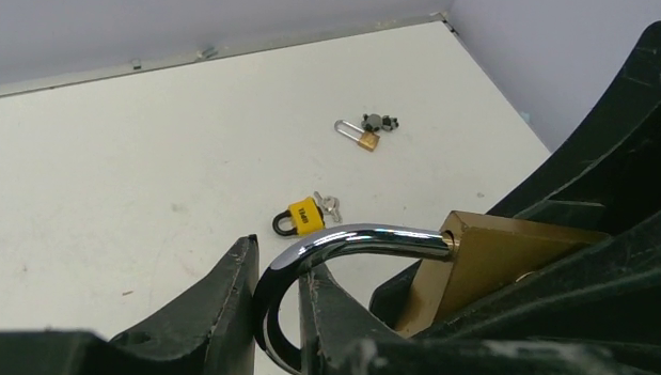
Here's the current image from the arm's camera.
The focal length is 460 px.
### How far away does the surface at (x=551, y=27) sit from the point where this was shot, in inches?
32.0 inches

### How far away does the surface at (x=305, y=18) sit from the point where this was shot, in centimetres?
84.5 centimetres

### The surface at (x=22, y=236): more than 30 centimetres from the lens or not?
Yes

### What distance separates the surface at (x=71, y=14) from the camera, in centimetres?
63.5 centimetres

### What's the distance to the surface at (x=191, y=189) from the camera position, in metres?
0.629 metres

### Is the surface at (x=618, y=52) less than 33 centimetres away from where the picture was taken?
No

